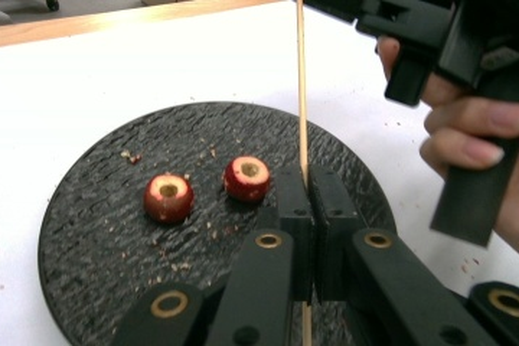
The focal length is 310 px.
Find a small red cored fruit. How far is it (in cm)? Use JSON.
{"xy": [169, 192], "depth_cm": 19.5}
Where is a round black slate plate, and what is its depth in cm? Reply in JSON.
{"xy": [110, 253], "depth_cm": 16.9}
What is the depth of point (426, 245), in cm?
22.3
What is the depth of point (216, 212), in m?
0.206
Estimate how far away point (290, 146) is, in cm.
25.2
